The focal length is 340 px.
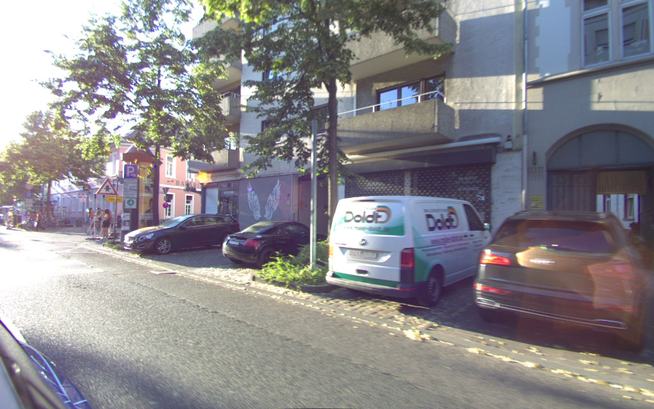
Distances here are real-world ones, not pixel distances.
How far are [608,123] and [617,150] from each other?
76cm

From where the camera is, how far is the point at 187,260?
11.3 meters

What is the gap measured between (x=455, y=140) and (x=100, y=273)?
11.4 m

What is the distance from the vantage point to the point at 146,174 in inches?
685

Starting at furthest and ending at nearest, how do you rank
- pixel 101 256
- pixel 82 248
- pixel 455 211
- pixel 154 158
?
pixel 154 158 > pixel 82 248 > pixel 101 256 > pixel 455 211

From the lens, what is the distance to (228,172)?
20402mm

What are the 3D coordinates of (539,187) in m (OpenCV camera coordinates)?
(6.37, -0.45, 9.98)

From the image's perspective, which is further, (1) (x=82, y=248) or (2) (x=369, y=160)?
(1) (x=82, y=248)

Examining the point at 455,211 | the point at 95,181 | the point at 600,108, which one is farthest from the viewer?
the point at 95,181

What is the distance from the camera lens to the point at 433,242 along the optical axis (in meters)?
5.71

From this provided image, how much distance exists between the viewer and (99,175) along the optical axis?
3399 centimetres

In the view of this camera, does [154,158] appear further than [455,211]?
Yes

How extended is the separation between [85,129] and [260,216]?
29.1ft

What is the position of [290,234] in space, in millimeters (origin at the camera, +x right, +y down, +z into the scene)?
(-949, 907, 10254)

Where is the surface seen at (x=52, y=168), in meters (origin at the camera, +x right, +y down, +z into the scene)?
(-24.04, -3.06, 30.32)

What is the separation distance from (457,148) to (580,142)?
3.34 meters

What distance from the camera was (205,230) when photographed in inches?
543

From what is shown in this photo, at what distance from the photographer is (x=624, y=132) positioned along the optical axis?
8.95 meters

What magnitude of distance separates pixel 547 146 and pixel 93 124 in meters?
18.0

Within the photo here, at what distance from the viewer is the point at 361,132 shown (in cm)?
1250

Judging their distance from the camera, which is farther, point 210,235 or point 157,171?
point 157,171

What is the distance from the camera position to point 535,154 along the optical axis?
33.0 feet

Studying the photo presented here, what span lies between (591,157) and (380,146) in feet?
21.3
